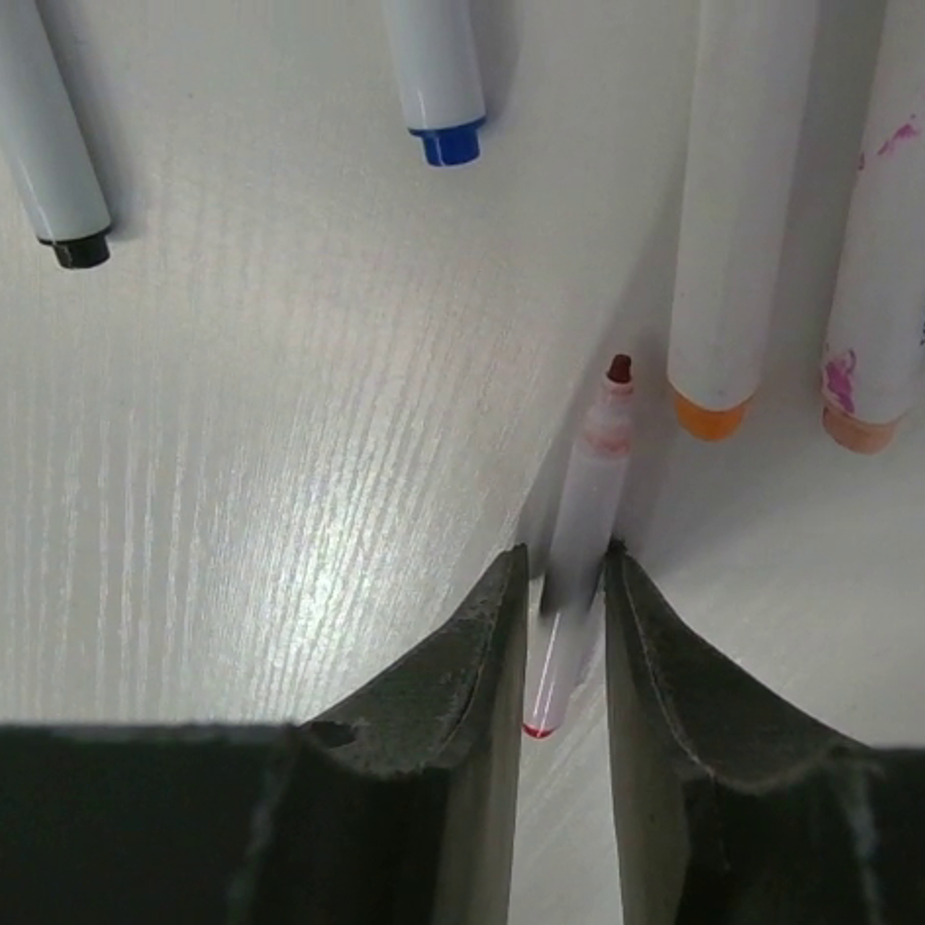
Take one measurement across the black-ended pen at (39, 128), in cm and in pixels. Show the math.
Actual span ~ 1.1 cm
Edge pixels: (0, 142), (76, 115)
Span in pixels = sqrt((76 - 0)**2 + (142 - 115)**2) = 81 px
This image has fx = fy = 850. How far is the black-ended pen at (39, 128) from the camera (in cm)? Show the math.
Depth = focal length * actual span / span in pixels = 850 * 1.1 / 81 = 11.5 cm
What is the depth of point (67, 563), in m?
0.17
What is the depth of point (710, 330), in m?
0.11
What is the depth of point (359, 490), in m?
0.15
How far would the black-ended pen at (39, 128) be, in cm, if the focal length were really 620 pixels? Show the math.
Depth = focal length * actual span / span in pixels = 620 * 1.1 / 81 = 8.4 cm
